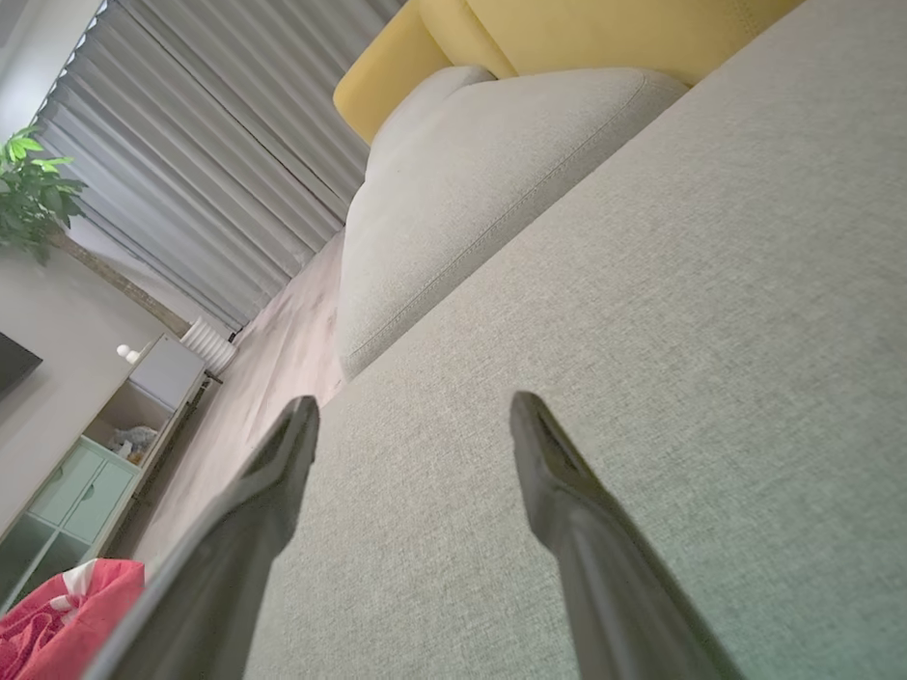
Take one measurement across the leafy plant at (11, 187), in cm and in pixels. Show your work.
Actual size ≈ 73.3 cm
Endpoints: (5, 251), (18, 131)
Size in pixels = √((18 - 5)² + (251 - 131)²) = 121 px
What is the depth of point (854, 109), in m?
0.21
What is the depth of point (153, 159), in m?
3.41
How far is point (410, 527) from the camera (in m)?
0.24
